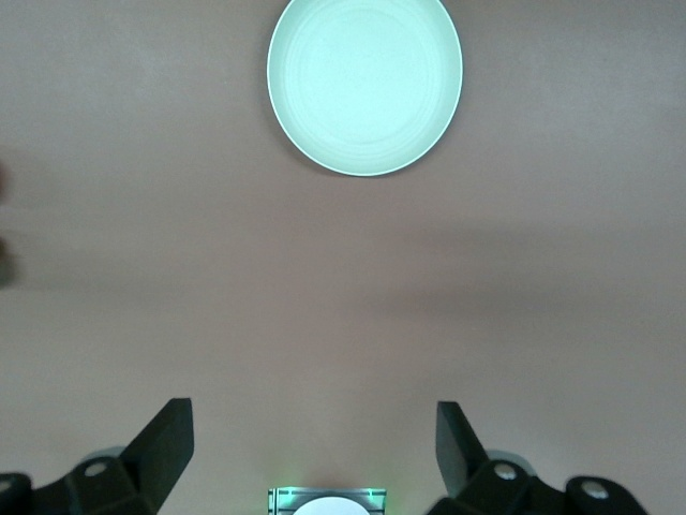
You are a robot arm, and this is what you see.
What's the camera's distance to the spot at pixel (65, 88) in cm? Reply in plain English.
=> Roughly 48.7 cm.
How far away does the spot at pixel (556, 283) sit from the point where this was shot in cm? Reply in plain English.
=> Looks like 58.9 cm.
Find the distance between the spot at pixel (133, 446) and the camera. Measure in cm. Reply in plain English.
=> It's 11.6 cm away.
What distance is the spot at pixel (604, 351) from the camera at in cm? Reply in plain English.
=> Depth: 62.5 cm.
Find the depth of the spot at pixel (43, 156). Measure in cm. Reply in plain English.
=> It's roughly 50.9 cm from the lens.
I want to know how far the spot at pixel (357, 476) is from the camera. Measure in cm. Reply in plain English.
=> Approximately 67.7 cm.
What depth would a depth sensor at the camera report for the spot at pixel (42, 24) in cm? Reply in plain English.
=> Roughly 46.7 cm.
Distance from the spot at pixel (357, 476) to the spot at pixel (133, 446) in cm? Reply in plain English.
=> Roughly 64.3 cm in a straight line.
